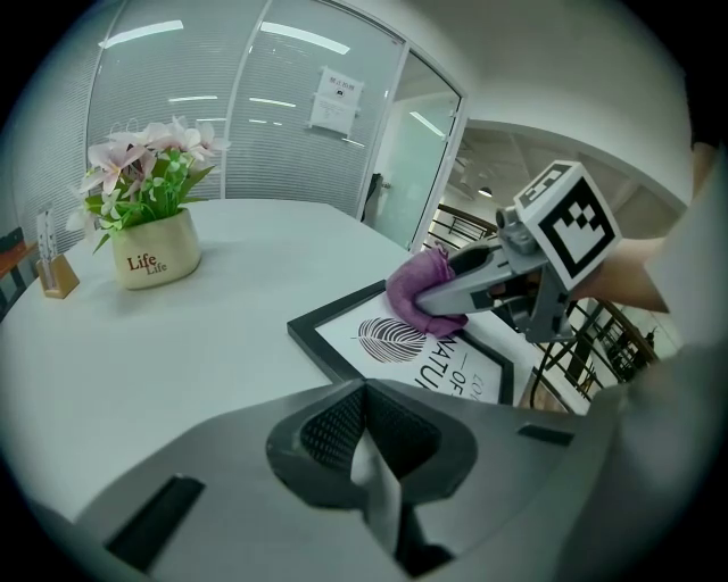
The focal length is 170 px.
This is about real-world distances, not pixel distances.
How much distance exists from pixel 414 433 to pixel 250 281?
0.730 feet

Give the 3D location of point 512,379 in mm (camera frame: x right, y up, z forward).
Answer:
(166, -95, 143)

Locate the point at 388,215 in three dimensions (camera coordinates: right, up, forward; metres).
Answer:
(0.367, 1.110, 2.308)

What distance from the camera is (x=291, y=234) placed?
0.355 metres

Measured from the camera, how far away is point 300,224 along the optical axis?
0.432m

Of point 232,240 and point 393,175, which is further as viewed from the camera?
point 393,175

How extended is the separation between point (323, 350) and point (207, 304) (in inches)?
5.39

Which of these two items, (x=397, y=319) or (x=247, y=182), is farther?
(x=247, y=182)

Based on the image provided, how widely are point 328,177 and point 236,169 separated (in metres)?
0.660

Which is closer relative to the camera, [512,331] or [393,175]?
[512,331]

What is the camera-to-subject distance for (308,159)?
101.6 cm

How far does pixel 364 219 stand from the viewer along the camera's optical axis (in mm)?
2735

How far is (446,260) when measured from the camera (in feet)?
0.599

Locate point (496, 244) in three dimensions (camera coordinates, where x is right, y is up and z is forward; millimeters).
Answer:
(141, 51, 151)

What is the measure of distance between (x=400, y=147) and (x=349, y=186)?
1301 millimetres

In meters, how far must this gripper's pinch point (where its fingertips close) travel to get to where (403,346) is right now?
0.060

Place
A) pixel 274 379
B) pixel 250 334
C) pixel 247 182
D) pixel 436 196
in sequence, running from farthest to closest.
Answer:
1. pixel 436 196
2. pixel 247 182
3. pixel 250 334
4. pixel 274 379

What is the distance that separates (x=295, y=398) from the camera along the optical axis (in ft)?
0.243

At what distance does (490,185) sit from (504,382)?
4.797 metres

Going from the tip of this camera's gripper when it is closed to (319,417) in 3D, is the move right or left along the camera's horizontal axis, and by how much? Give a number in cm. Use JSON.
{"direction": "left", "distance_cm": 2.6}

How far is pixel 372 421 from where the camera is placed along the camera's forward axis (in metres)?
0.093

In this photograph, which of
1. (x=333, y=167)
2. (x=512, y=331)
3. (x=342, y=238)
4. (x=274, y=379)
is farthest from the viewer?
(x=333, y=167)

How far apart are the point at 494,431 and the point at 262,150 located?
1.425 meters

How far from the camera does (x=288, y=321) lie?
15.8 centimetres

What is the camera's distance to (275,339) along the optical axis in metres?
0.138

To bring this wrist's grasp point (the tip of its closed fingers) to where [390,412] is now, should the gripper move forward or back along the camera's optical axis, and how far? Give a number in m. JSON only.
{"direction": "back", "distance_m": 0.033}

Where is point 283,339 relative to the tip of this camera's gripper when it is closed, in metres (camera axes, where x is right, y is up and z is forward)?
(-0.077, 0.013, 0.030)
